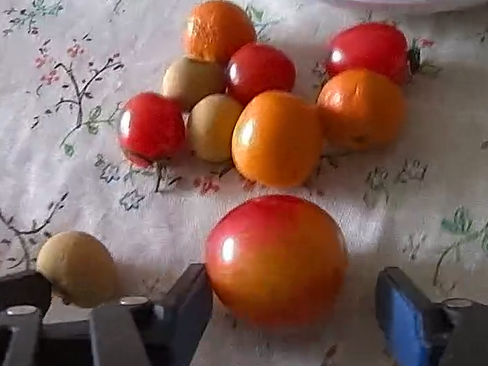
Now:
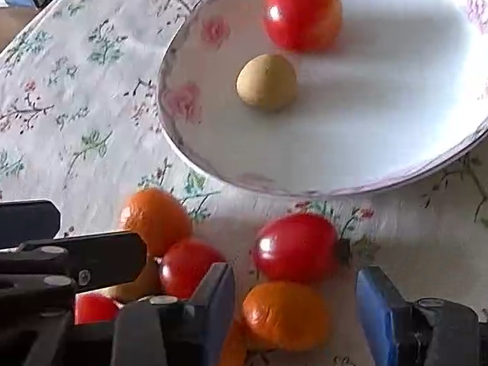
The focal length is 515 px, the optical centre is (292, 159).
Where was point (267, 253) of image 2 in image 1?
[339, 58]
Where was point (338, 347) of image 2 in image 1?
[408, 149]
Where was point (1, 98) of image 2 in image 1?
out of view
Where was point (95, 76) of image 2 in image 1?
out of view
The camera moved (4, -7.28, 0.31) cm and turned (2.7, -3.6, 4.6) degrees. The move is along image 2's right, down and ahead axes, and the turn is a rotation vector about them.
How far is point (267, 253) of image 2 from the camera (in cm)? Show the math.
Match in image 1: (339, 58)
Lens distortion: small
With the camera's turn undone = (339, 58) rotated by (-2.7, 3.6, -4.6) degrees = (364, 78)
Disparity in y = 78 - 253 = -175 px
Pixels from centre = 78 - 159 = -81 px
Depth = (focal length · move down - pixels from centre · move ahead) / disparity = (515 · (-7.28) - (-81) · 0.31) / (-175) = (-3749.2 - (-25.11)) / (-175) = -3724.09 / (-175) = 21.3 cm
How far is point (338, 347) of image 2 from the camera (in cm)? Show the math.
Match in image 1: (408, 149)
Lens distortion: too large to triangulate
Estimated depth ≈ 19.3 cm
